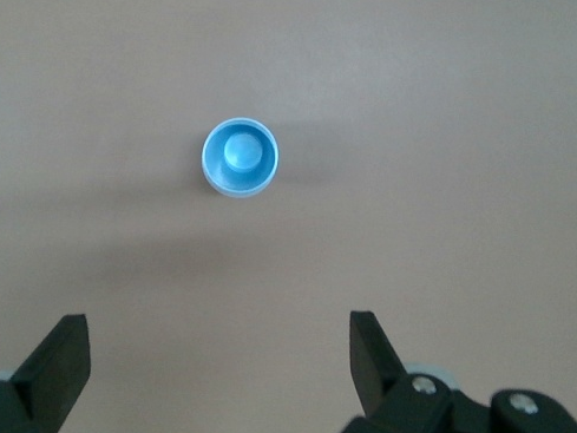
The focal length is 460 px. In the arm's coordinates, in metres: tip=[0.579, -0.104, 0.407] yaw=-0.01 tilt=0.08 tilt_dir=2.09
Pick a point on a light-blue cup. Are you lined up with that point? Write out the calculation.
Light-blue cup: at (240, 152)
Where the gripper would land: (250, 193)
Gap right in the picture ≈ -0.013 m
Gap up in the picture ≈ 0.044 m
Picture right, in the arm's axes = (cos(yaw), sin(yaw)) = (cos(-0.01), sin(-0.01)) = (1.000, -0.010)
Picture up, in the arm's axes = (-sin(yaw), cos(yaw)) = (0.010, 1.000)
Move = gap right × picture right + gap up × picture up = -0.013 × (1.000, -0.010) + 0.044 × (0.010, 1.000) = (-0.013, 0.044) m
Target = tip + move = (0.579, -0.104) + (-0.013, 0.044) = (0.566, -0.060) m
Distance to move = √((-0.013)² + 0.044²) = 0.046 m
Lined up (within 0.02 m)? 0.046 ≥ 0.02, so no
